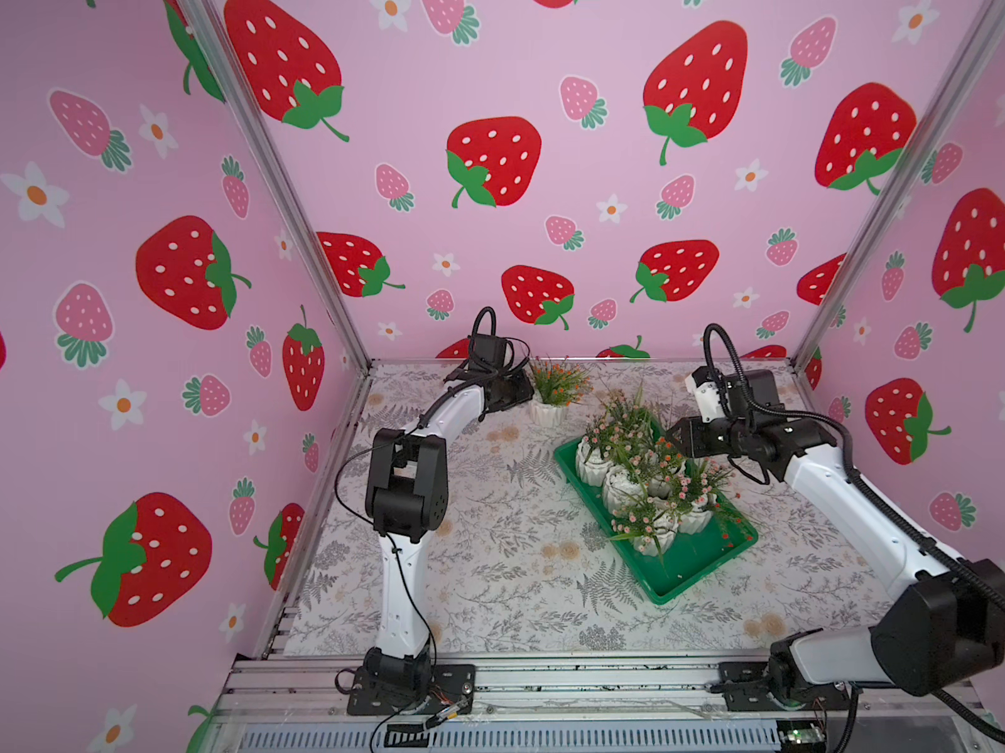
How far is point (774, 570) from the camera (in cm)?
88.5
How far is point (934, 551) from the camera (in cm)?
44.5
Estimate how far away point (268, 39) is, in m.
0.727
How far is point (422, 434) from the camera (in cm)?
60.8
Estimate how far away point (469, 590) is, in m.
0.861
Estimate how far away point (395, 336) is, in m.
1.209
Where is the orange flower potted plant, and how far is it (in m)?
(671, 458), 0.864 m
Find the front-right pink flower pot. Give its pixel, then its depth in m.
(696, 519), 0.881 m
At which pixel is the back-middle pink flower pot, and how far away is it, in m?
(624, 425), 0.929 m
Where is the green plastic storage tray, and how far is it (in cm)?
(694, 558), 89.4 cm
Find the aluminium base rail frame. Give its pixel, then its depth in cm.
(261, 702), 74.8 cm
